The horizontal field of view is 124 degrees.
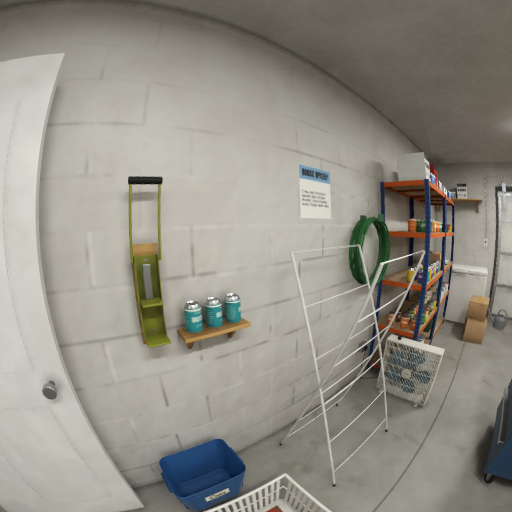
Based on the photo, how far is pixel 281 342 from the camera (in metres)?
1.272

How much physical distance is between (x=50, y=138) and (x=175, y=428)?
1375 mm

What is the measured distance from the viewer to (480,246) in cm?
261.7

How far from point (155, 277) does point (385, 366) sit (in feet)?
6.506

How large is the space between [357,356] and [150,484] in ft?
6.272

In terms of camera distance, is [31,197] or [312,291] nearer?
[31,197]

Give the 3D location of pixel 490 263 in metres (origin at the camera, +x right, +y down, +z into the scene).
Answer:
(3.770, 0.121, 2.477)

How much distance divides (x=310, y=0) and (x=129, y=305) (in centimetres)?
161.6

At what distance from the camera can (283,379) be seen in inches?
52.09

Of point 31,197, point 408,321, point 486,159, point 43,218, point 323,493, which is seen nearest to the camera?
point 31,197

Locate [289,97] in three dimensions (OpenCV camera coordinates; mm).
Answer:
(192, -911, 1143)

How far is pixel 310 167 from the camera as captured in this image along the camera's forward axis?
4.189ft

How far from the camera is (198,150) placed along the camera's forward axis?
35.03 inches

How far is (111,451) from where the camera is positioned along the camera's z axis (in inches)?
28.21

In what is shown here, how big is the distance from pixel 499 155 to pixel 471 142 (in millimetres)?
798

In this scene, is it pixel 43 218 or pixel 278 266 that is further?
pixel 278 266

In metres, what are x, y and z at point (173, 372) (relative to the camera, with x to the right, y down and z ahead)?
(-0.362, 0.511, 0.910)

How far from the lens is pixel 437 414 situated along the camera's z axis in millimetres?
1173

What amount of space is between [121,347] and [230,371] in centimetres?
55.1

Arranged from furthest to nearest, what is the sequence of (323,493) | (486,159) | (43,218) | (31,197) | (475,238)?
(475,238) → (486,159) → (323,493) → (43,218) → (31,197)

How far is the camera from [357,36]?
0.864m

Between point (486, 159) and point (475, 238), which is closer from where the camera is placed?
point (486, 159)

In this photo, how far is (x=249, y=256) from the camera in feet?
3.575
